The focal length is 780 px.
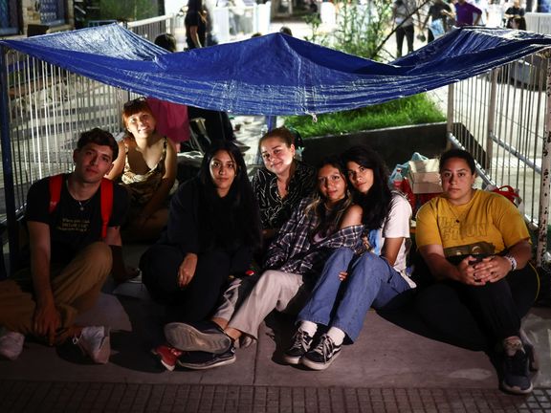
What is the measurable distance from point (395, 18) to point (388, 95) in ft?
39.2

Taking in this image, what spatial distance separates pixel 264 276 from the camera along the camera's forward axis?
173 inches

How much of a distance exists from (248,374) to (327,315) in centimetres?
54

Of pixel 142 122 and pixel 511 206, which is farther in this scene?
pixel 142 122

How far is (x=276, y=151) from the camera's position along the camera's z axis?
16.5 ft

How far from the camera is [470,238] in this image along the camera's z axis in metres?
4.54

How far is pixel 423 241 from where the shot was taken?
4.55 m

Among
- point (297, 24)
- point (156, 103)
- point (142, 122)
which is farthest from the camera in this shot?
point (297, 24)

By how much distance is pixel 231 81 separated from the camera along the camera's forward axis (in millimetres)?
4886

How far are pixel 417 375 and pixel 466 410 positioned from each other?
392mm

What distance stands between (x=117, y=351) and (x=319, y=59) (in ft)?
7.28

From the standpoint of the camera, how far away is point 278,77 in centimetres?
496

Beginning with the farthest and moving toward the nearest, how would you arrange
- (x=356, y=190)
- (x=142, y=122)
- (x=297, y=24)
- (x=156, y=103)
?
(x=297, y=24), (x=156, y=103), (x=142, y=122), (x=356, y=190)

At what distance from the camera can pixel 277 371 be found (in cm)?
414

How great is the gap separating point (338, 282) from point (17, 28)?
12413 millimetres

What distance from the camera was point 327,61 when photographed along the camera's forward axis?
501 centimetres

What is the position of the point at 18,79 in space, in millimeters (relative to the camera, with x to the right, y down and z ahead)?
(-1830, -903, 5564)

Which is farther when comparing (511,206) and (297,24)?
(297,24)

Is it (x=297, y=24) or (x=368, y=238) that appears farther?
(x=297, y=24)

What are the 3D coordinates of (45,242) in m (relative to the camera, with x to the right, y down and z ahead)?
(-1.30, 0.20, 4.41)

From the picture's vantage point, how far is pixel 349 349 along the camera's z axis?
172 inches

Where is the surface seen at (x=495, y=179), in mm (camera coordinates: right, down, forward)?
(1859, -231, 6619)

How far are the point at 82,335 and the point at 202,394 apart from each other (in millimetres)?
786
